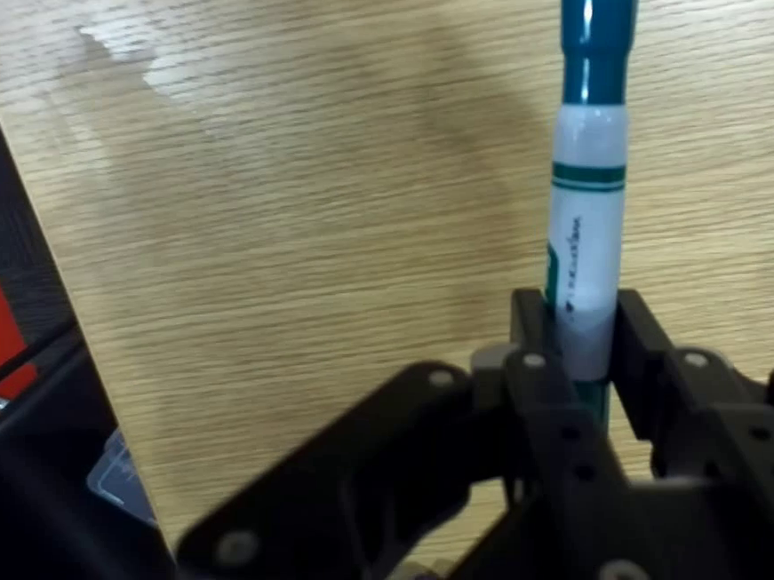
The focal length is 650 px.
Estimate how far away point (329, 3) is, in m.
0.30
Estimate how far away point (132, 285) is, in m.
0.35
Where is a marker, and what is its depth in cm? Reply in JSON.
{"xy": [586, 130], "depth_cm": 14.2}
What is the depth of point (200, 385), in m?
0.37
